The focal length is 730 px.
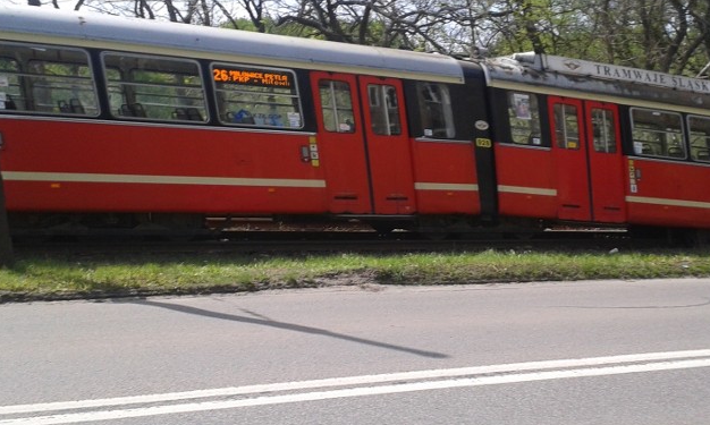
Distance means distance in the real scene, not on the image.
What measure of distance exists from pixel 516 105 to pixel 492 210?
198 cm

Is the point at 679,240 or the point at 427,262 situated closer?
the point at 427,262

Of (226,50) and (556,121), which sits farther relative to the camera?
(556,121)

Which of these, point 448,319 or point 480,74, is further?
point 480,74

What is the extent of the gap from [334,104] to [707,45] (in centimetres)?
2161

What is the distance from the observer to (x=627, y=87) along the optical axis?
14488mm

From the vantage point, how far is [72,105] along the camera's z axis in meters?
10.4

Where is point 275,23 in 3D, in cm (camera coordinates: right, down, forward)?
(-267, -634, 2483)

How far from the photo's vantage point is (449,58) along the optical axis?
1317 centimetres

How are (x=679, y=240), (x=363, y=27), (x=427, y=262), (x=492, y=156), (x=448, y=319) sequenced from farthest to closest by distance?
(x=363, y=27) → (x=679, y=240) → (x=492, y=156) → (x=427, y=262) → (x=448, y=319)

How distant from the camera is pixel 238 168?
37.0 feet

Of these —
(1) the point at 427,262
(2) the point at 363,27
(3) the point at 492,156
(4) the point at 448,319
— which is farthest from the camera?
(2) the point at 363,27

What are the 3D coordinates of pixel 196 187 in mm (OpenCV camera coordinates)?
(-2352, -369, 11034)

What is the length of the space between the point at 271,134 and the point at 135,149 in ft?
6.69

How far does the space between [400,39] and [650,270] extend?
585 inches

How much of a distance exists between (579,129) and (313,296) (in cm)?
764

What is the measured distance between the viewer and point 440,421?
449 cm

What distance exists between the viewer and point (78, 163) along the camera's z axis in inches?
409

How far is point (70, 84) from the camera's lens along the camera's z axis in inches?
407

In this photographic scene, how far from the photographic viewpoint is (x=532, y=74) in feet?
44.5

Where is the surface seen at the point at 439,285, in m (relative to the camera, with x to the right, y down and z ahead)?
(1.13, 0.97, 9.74)

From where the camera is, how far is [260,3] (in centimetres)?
2547

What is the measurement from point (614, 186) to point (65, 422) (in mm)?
12146
